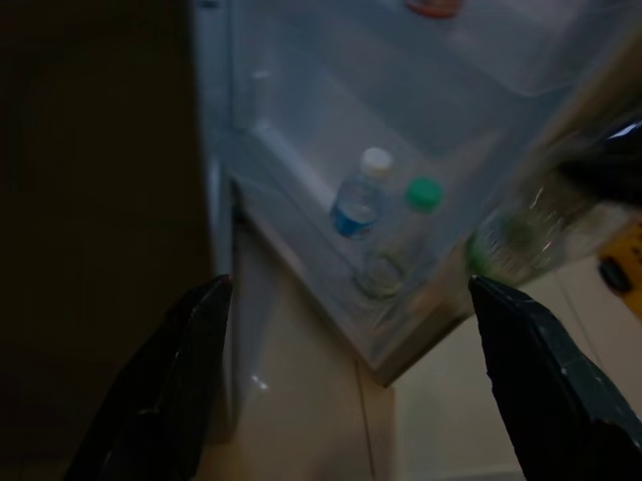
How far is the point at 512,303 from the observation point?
8.9 cm

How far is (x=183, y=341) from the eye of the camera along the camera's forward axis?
7.7 cm

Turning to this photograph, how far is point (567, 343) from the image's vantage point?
0.247 feet

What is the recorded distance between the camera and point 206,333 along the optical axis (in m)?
0.090

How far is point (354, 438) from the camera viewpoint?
2.038 feet

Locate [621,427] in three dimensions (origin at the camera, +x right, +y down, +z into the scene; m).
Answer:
(0.048, 0.029, 0.063)

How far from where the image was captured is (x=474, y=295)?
0.351 ft

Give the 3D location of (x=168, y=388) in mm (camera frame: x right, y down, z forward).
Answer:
(-26, 25, 69)

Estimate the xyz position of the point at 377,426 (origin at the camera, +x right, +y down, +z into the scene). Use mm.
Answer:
(91, 292, 634)

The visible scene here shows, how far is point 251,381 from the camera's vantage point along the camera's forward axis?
630 mm

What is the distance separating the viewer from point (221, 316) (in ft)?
0.339

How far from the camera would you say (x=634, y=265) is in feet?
2.842

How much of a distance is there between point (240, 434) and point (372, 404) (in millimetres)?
211
